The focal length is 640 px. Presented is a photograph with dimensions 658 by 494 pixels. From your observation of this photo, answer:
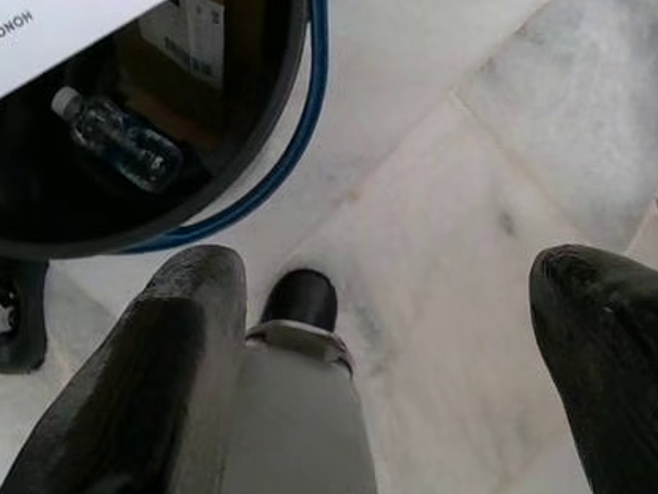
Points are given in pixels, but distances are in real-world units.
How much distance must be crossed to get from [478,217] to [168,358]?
0.60 m

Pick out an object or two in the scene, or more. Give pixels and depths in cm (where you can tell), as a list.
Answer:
- clear plastic bottle (119,140)
- blue handle (301,149): 41.0 cm

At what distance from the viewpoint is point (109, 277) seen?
65.7cm

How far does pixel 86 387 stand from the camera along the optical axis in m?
0.06

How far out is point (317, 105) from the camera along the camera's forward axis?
0.40m

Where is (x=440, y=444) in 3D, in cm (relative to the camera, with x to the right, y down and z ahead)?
(11.1, 19.8, 66.7)

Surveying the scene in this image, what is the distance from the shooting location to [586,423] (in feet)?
0.29

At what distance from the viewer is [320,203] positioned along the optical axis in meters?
0.64

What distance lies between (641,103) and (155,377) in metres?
0.68

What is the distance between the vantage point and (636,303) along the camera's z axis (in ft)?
0.24

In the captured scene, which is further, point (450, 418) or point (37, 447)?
point (450, 418)

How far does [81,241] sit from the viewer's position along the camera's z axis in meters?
0.36

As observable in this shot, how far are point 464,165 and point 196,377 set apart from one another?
600 mm

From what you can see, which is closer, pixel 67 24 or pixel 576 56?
pixel 67 24

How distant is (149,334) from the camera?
0.07 meters

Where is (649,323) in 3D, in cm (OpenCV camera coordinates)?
(3.4, 0.8, 7.0)

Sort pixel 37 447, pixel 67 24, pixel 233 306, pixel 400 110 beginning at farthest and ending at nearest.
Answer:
pixel 400 110 > pixel 67 24 > pixel 233 306 > pixel 37 447

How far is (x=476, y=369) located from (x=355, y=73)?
12.52 inches
